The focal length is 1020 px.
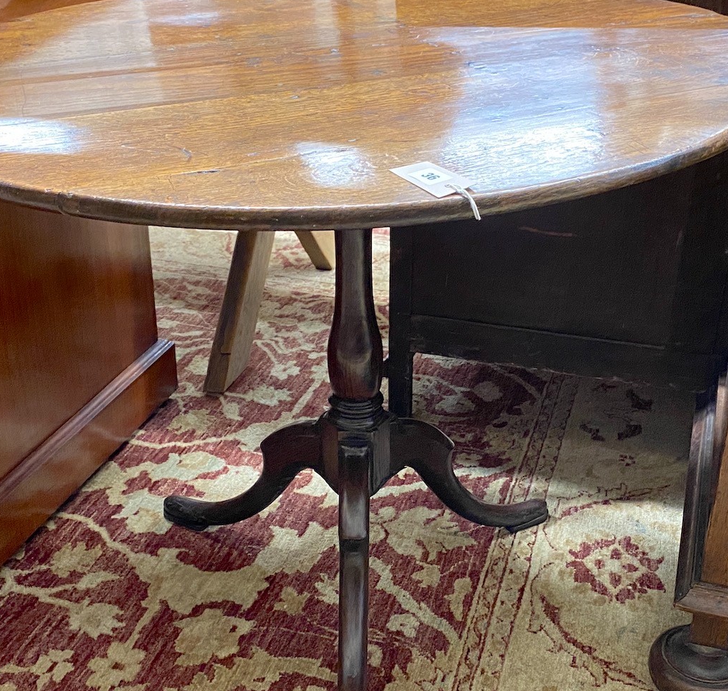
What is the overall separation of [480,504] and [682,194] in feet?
1.90

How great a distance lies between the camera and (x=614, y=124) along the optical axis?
0.95 meters

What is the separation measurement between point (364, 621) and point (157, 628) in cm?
33

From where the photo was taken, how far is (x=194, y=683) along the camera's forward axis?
1.31 metres

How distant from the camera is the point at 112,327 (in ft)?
5.85

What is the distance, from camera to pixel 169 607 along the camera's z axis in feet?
4.76

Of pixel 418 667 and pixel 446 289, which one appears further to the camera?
pixel 446 289

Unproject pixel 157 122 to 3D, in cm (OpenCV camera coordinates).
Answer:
(-20, -21, 98)

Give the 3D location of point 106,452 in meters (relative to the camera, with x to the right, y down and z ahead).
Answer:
(-0.46, 0.19, 1.79)

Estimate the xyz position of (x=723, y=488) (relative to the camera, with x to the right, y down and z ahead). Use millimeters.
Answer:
(430, 172, 1219)

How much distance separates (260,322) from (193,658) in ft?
3.64

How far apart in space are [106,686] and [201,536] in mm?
344

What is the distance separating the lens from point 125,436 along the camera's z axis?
1.86 m

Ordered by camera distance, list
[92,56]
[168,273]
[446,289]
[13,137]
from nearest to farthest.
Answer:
[13,137]
[92,56]
[446,289]
[168,273]

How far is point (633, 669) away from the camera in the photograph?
133 cm

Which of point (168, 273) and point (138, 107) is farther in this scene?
point (168, 273)

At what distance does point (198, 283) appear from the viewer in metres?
2.57

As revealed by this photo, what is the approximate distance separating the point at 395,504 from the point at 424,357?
57 cm

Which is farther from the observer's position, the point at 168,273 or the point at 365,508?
the point at 168,273

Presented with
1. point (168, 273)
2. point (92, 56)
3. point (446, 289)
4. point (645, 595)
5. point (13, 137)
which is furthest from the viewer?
point (168, 273)

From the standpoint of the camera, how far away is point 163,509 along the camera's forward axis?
166 centimetres

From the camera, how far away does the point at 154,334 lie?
1.96m

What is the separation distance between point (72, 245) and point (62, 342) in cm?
16
